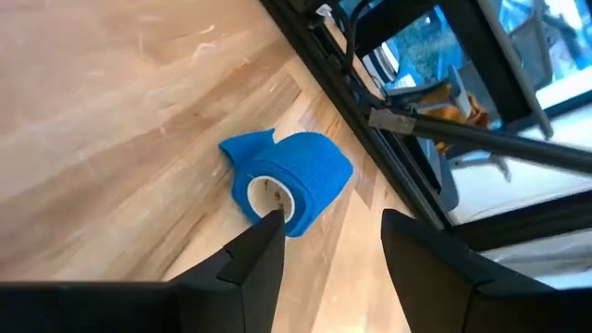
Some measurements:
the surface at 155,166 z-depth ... 0.160 m
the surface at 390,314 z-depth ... 0.276 m
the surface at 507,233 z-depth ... 0.355 m
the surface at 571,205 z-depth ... 0.319 m
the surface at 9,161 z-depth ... 0.115 m
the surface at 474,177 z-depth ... 2.810 m
